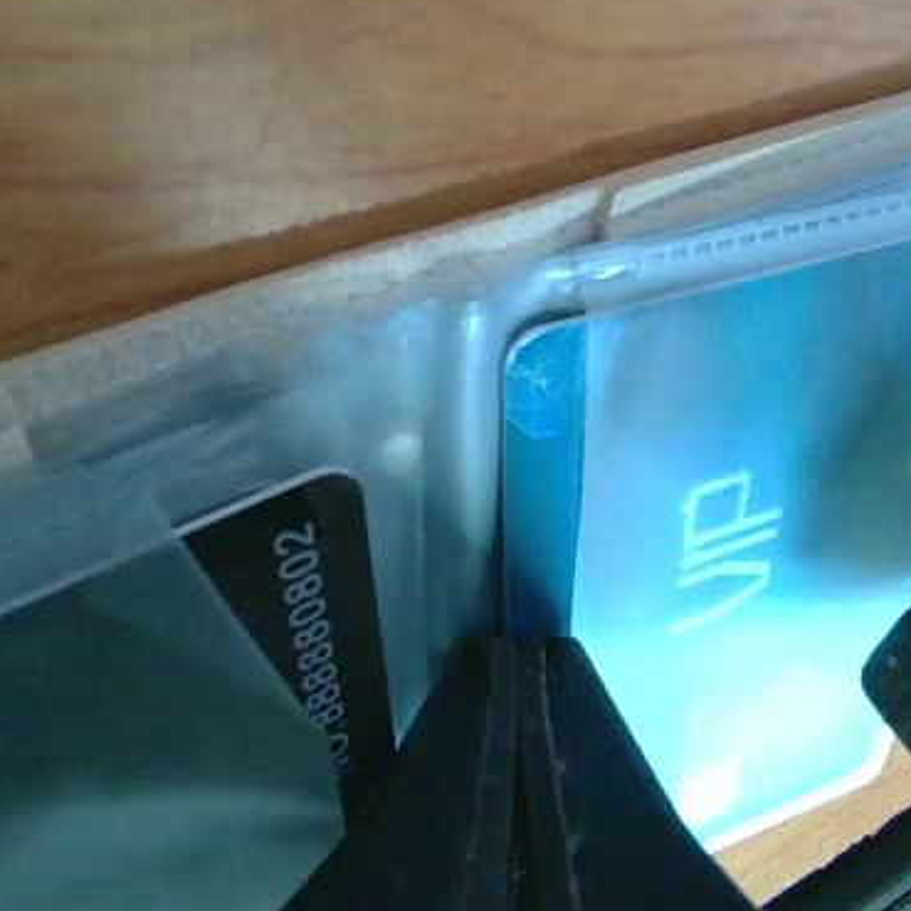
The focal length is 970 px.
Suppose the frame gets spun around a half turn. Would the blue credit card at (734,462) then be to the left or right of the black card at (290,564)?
Left
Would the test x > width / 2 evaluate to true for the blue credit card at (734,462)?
Yes
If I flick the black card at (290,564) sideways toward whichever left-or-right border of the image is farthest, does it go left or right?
Right
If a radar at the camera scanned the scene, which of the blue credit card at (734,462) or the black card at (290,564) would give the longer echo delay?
The blue credit card
